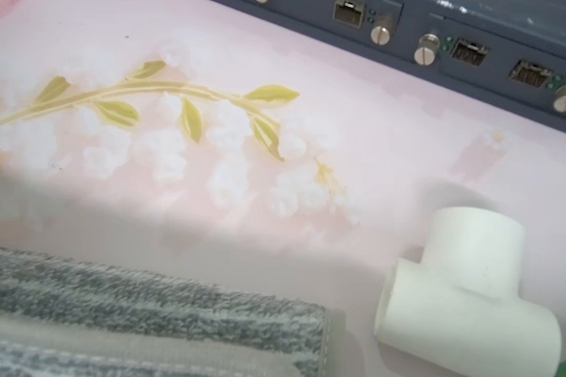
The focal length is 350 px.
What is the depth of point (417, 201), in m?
0.179
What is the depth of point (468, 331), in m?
0.127
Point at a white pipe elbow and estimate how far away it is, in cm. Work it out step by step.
Location: (455, 315)
Edge pixels: (454, 370), (512, 220)
Span in pixels = sqrt((512 - 454)^2 + (370 - 220)^2) = 161 px
True span ≈ 5.9 cm
Distance from the camera = focal length * true span / span in pixels = 350 * 5.9 / 161 = 12.8 cm
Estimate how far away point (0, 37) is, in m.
0.216
